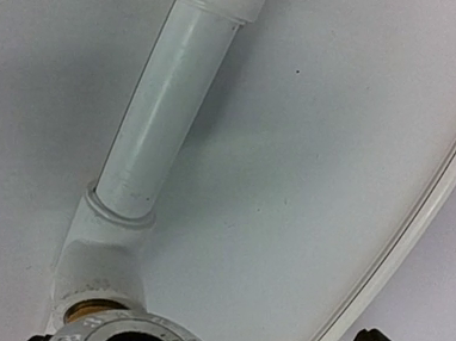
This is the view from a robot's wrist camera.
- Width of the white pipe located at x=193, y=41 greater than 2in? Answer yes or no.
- no
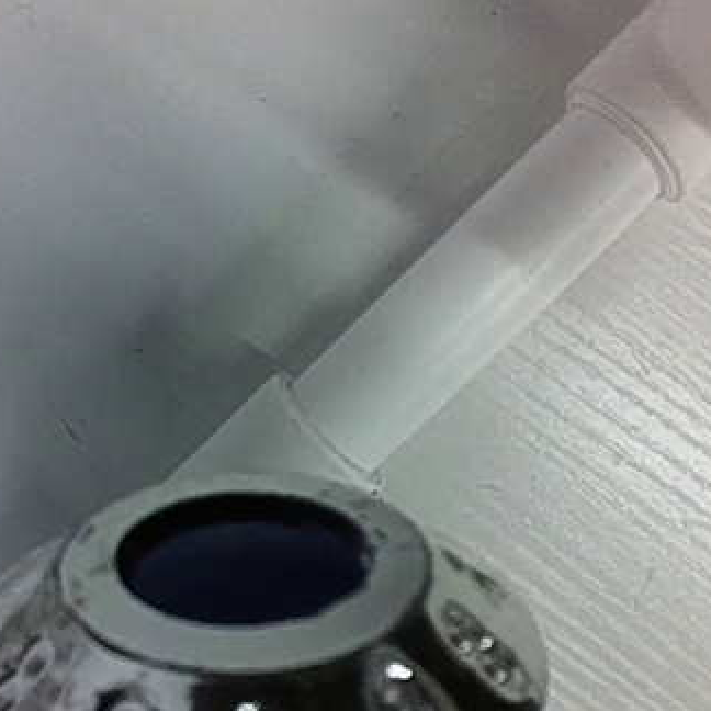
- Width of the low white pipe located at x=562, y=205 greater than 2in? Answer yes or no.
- no
